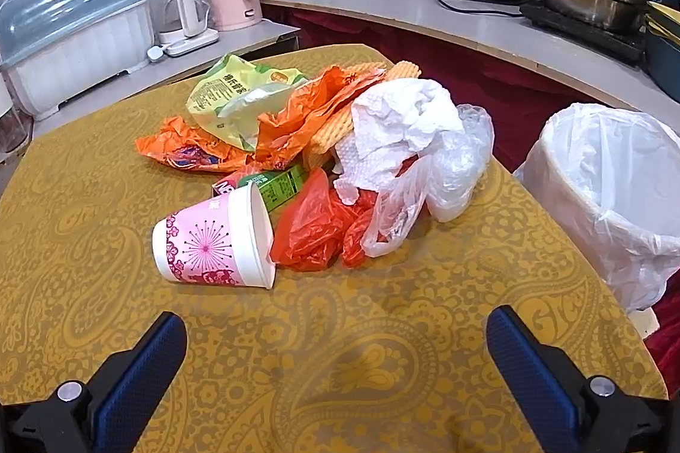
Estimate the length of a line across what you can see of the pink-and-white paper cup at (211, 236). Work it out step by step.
Actual size ~ 6.4 cm
Opposite edges: (209, 198), (215, 284)
Size in pixels = sqrt((215 - 209)**2 + (284 - 198)**2) = 86 px
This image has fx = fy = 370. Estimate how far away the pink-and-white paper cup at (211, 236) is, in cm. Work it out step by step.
Distance from the camera = focal length * actual size / size in pixels = 370 * 6.4 / 86 = 27.5 cm
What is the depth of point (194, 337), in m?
0.246
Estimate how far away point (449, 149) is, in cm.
23.2
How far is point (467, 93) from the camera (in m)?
0.729
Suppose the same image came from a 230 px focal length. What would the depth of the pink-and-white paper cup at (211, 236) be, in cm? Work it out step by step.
Distance from the camera = focal length * actual size / size in pixels = 230 * 6.4 / 86 = 17.1 cm
